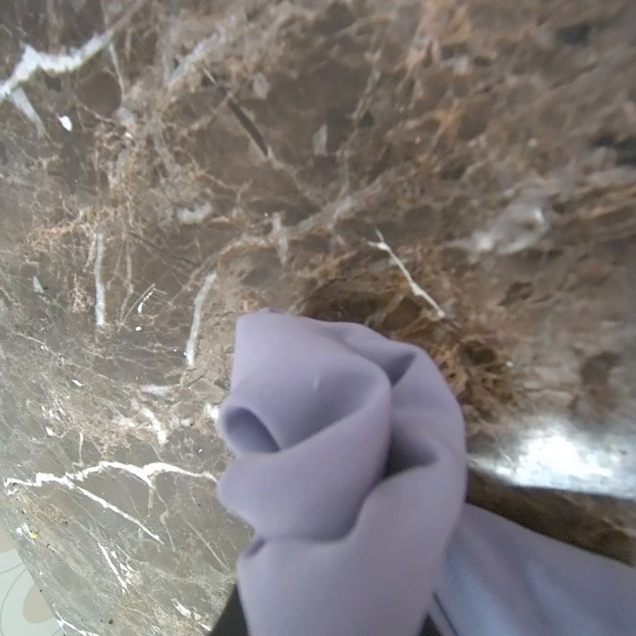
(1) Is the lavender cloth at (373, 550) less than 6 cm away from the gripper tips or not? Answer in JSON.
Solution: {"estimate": true}
